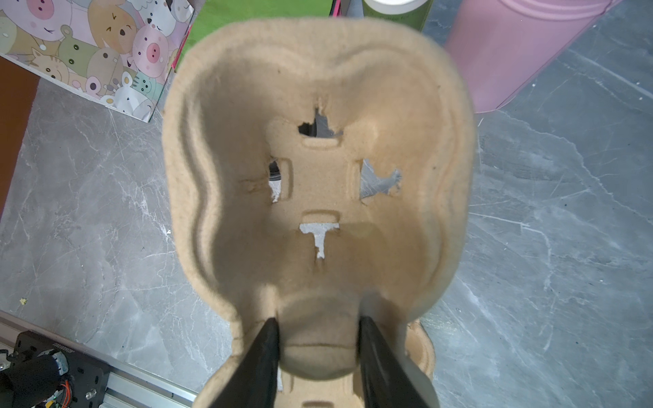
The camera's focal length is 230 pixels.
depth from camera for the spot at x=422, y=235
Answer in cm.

8.4cm

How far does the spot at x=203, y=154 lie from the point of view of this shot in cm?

7.9cm

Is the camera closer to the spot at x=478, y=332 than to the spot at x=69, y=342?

Yes

